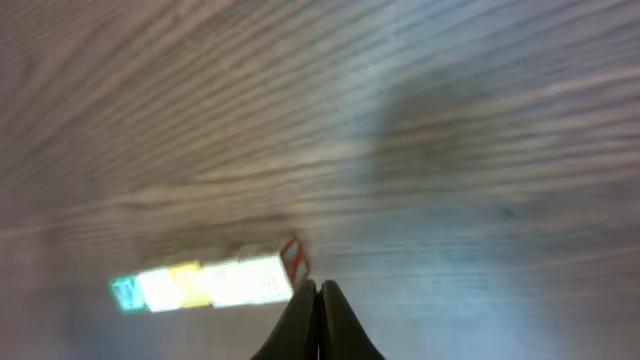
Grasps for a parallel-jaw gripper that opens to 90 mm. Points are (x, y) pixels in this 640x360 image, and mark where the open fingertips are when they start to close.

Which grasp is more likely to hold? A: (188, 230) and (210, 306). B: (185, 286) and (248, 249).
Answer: A

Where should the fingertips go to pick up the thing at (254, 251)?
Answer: [[192, 226], [236, 310]]

